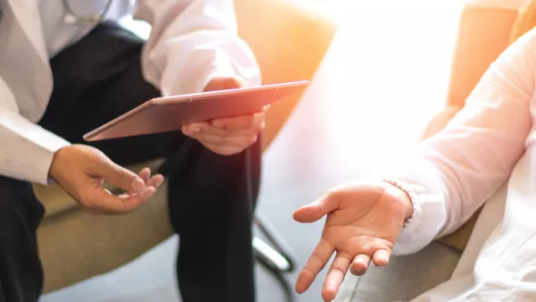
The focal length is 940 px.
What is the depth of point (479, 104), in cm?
115.9
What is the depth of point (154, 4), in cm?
145.3
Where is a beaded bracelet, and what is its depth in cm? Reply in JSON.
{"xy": [408, 195], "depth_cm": 109.1}
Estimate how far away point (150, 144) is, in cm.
143.5
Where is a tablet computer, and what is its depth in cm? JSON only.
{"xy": [193, 109], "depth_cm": 115.3}
